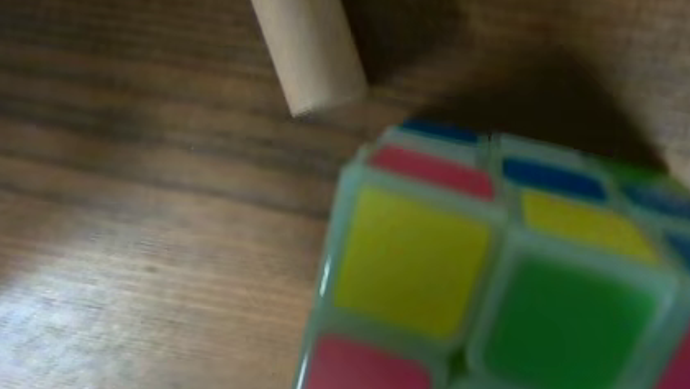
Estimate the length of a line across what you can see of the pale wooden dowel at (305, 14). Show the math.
True size ≈ 1.4 cm
Opposite edges: (263, 29), (340, 2)
Size in the image = √((340 − 263)² + (29 − 2)²) = 82 px
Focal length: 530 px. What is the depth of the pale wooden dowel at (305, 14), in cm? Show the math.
Depth = focal length × true size / size in the image = 530 × 1.4 / 82 = 9.0 cm
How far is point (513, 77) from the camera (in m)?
0.104
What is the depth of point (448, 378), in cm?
6.3
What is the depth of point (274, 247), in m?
0.126
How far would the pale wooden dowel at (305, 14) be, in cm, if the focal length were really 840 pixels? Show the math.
Depth = focal length × true size / size in the image = 840 × 1.4 / 82 = 14.3 cm
